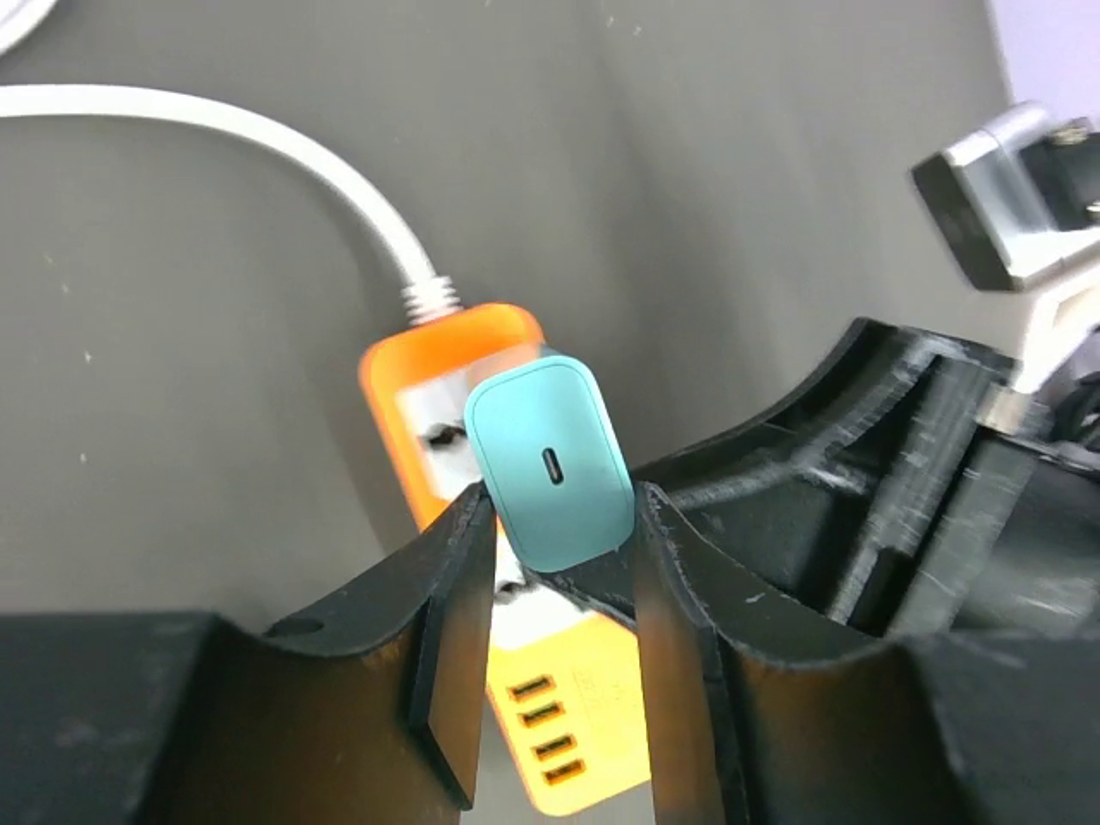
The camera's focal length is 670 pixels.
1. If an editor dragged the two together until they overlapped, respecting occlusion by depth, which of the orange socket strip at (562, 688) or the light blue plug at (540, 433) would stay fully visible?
the light blue plug
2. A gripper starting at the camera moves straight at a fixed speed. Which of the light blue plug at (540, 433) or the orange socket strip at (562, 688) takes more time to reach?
the orange socket strip
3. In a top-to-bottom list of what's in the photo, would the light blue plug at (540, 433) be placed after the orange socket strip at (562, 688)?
no
